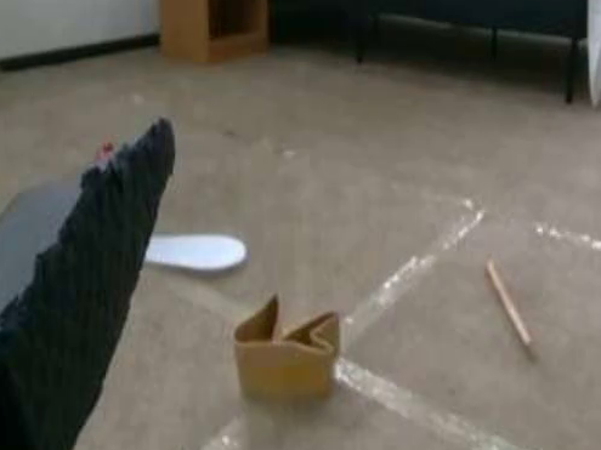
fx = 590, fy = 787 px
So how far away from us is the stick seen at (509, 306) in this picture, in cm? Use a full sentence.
The estimated depth of the stick seen at (509, 306) from the camera is 98.0 cm.
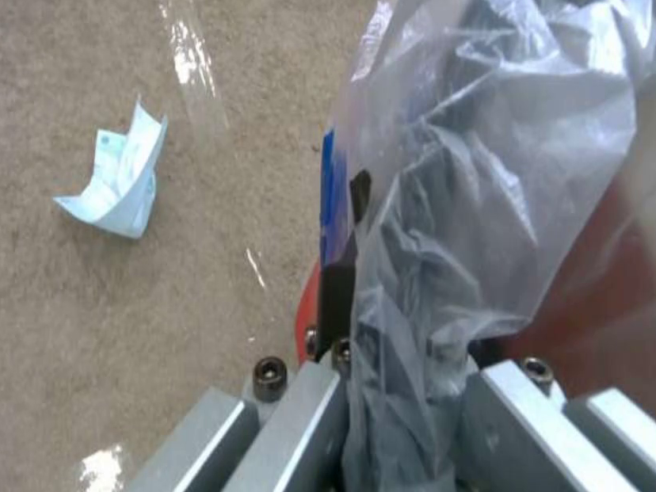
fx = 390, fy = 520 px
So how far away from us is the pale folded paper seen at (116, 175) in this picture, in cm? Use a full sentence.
The estimated depth of the pale folded paper seen at (116, 175) from the camera is 40.0 cm.
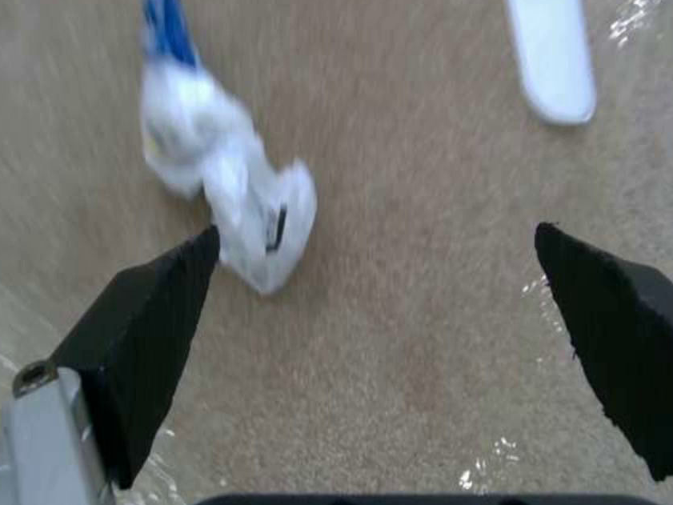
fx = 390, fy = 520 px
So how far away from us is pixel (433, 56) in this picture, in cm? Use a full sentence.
The estimated depth of pixel (433, 56) from the camera is 32.4 cm.
